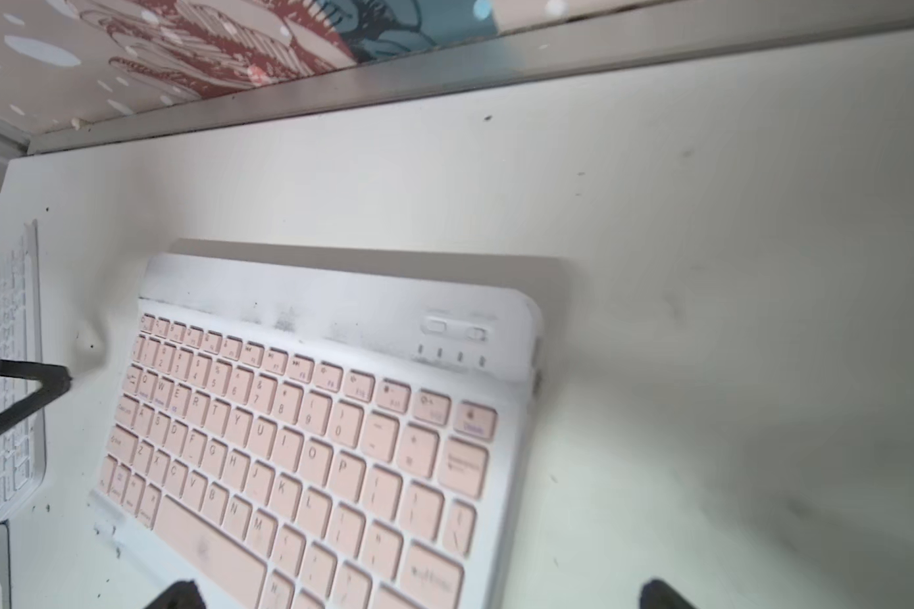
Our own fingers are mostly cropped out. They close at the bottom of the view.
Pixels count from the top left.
Question: tool tip to the pink-keyed keyboard near (304, 473), distance please
No need to be exact. Write numbers in words.
Answer: Ten centimetres.

